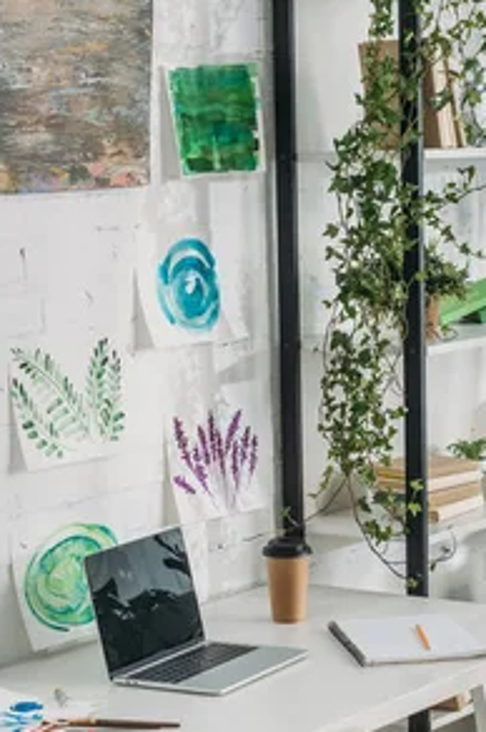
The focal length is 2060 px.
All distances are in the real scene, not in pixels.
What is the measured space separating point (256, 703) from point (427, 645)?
39cm

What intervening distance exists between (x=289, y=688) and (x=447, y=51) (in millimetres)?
1201

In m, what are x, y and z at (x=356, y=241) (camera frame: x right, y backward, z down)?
(0.21, -3.73, -0.22)

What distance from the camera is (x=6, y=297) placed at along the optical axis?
3290mm

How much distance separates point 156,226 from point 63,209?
0.25 metres

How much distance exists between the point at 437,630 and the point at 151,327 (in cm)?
71

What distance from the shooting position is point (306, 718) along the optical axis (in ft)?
9.75

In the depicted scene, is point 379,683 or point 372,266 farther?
point 372,266

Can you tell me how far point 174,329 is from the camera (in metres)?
3.63

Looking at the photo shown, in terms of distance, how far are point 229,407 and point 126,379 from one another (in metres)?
0.30

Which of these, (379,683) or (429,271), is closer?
(379,683)

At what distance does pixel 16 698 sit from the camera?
3.05m

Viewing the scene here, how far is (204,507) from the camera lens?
3712 mm

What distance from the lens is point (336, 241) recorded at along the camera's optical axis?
13.0 feet

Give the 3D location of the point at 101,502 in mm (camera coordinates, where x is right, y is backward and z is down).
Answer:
(-241, -3506, 233)

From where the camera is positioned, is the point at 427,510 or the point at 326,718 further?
the point at 427,510

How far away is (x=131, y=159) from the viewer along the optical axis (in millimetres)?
3509

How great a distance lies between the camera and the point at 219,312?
12.3 feet

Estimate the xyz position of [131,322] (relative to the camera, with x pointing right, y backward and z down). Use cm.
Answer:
(-19, -356, -8)

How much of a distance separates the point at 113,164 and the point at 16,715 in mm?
995

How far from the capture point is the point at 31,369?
10.9 ft
